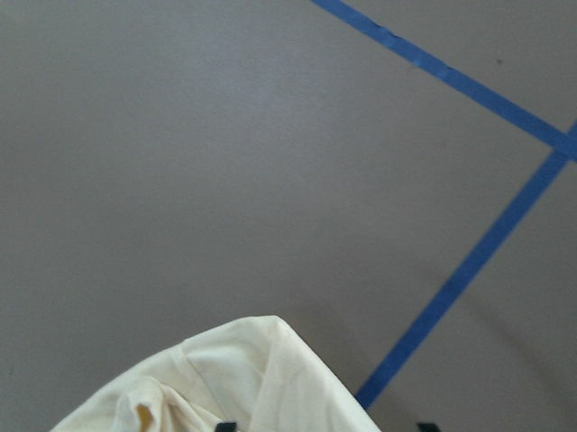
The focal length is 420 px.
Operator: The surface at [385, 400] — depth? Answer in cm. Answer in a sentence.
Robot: The surface at [385, 400] has a depth from the camera of 22.7cm.
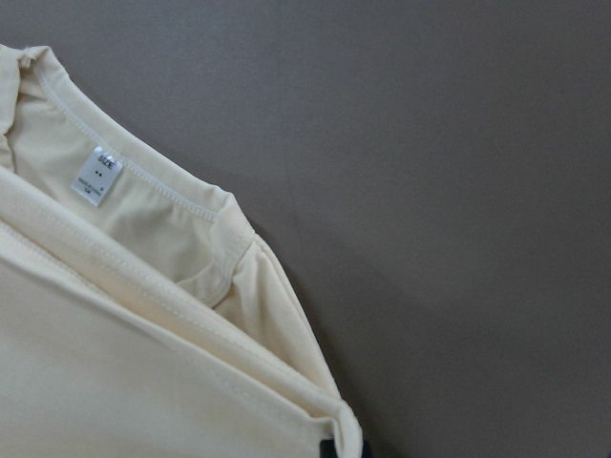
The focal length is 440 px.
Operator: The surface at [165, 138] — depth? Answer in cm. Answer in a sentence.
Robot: The surface at [165, 138] has a depth from the camera of 23.0cm.
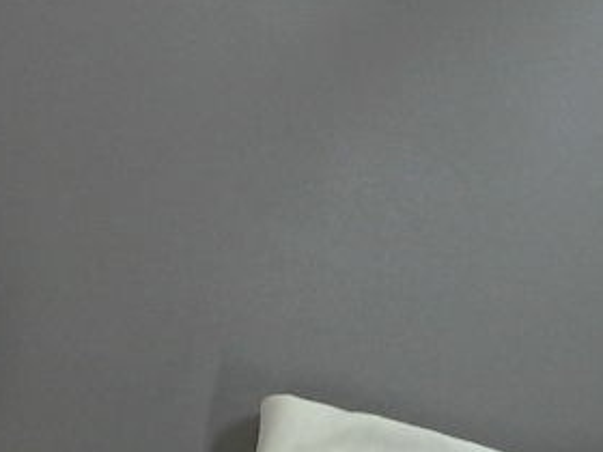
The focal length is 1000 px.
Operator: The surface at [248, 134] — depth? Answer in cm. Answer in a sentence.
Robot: The surface at [248, 134] has a depth from the camera of 31.4cm.
